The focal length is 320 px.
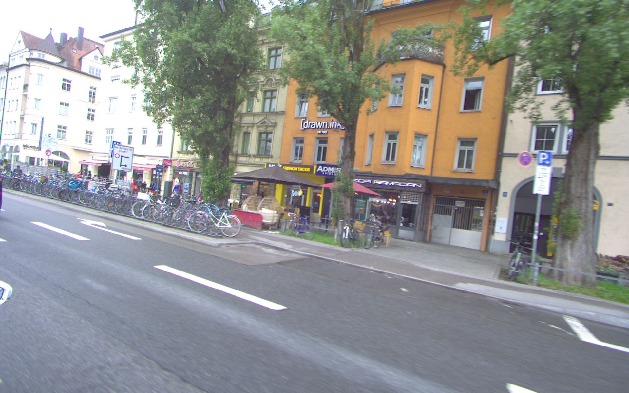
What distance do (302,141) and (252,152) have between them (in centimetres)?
427

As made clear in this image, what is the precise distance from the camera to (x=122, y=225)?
447 inches

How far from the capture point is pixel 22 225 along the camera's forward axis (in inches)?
345

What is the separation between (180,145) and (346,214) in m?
23.8

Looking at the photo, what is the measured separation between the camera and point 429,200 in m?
19.1

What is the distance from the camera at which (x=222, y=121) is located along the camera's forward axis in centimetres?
1615

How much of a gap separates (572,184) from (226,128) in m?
15.7

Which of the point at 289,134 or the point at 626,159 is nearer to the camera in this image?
the point at 626,159

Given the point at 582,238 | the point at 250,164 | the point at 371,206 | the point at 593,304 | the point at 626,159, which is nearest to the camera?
the point at 593,304

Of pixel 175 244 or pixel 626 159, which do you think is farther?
pixel 626 159

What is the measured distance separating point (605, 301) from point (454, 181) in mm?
9869

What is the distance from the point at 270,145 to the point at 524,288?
23305 mm

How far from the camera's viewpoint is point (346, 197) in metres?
13.9

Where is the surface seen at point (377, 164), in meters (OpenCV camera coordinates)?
(3.71, -2.34, 19.37)

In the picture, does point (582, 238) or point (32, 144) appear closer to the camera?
point (582, 238)

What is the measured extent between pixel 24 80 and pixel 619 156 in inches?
3001

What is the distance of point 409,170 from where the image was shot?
18637 mm

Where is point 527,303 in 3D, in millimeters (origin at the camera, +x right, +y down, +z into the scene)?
(4701, 2104, 7182)

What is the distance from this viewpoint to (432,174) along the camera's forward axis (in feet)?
62.7

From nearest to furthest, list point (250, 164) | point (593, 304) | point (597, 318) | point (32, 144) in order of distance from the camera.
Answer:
point (597, 318) < point (593, 304) < point (250, 164) < point (32, 144)

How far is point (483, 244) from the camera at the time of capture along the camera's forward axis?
1762cm

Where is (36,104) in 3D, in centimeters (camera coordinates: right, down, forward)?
(-4460, -1541, 5165)

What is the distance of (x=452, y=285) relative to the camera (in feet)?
26.5
